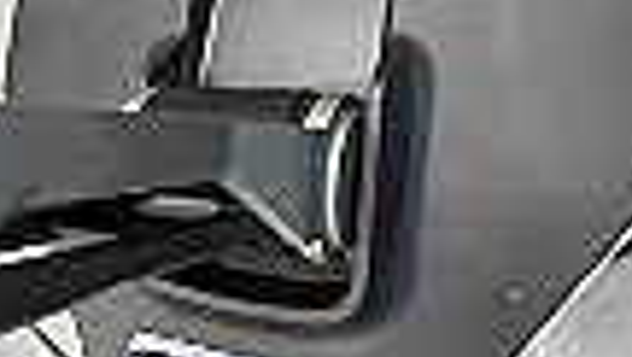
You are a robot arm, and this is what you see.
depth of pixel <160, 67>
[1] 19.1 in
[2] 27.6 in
[1] 19.1 in
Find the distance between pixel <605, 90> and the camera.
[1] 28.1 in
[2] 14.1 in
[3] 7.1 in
[2] 14.1 in
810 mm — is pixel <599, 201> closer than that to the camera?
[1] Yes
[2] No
[1] Yes
